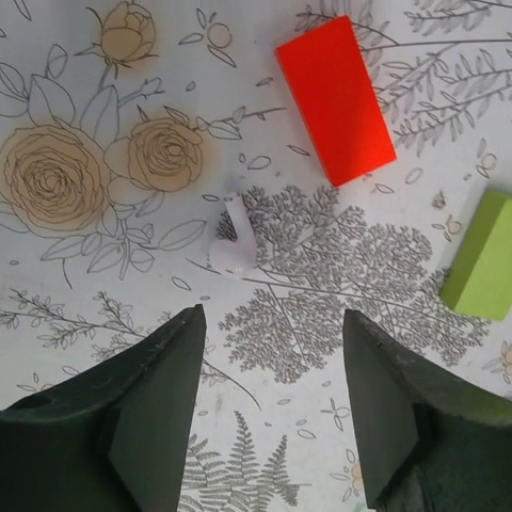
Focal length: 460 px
### between the tiny white plastic earbud and the red rectangular block seen at (334,98) which is further from camera
1: the red rectangular block
2: the tiny white plastic earbud
2

### How wide does the red rectangular block seen at (334,98) measure?
1: 4.5 centimetres
2: 2.5 centimetres
2

### Along its longest axis, how long is the red rectangular block seen at (334,98)?
1: 5.0 centimetres
2: 7.9 centimetres
1

### Find the depth of the lime-green rectangular block seen at (498,254).
1: 3.8 centimetres
2: 8.3 centimetres
3: 1.7 centimetres
4: 18.0 centimetres
4

